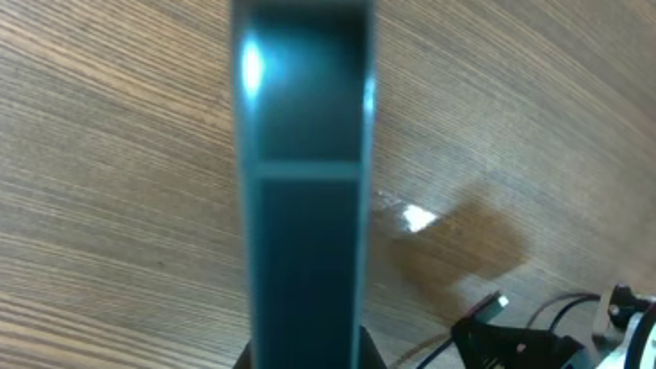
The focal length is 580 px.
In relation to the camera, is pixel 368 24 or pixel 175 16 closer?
pixel 368 24

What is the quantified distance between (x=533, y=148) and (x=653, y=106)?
0.120 meters

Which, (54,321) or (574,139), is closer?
(54,321)

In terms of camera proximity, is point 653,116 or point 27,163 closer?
point 27,163

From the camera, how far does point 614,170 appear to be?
462mm

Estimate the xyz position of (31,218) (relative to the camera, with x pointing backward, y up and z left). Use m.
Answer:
(-0.299, -0.018, 0.155)

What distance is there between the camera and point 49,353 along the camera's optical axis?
325 millimetres

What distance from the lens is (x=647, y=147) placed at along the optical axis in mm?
469

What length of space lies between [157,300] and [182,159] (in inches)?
3.40

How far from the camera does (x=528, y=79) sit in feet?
1.312

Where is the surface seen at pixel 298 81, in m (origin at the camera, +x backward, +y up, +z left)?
(-0.045, 0.008, 0.002)

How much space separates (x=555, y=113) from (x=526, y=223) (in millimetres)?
85

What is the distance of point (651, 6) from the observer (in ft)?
1.392

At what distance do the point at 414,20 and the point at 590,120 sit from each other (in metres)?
0.175

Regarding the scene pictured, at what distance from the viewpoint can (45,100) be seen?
0.931ft

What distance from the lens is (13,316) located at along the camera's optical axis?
31.1 cm

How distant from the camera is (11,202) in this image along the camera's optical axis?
29.3 centimetres

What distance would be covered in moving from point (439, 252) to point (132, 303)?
0.684ft

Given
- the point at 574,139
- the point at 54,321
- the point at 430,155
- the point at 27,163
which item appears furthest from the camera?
the point at 574,139

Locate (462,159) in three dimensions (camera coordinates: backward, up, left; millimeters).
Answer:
(-398, 17, -92)

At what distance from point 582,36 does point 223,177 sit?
27.1 centimetres

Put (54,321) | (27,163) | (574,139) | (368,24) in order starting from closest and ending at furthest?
(368,24) → (27,163) → (54,321) → (574,139)

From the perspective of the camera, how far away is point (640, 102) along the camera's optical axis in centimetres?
45.0
